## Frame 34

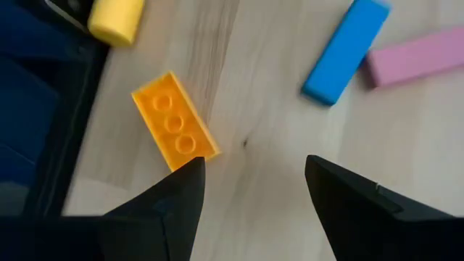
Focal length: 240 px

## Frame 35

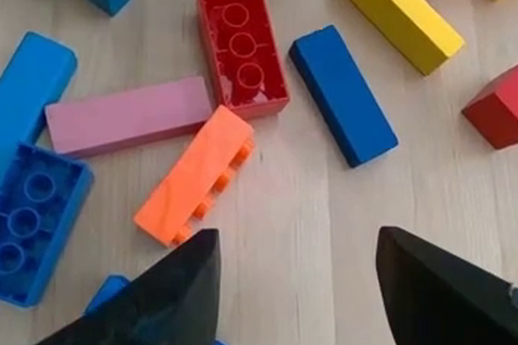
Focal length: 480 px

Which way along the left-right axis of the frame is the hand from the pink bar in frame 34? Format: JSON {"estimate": "left"}
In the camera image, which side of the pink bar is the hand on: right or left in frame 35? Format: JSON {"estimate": "right"}
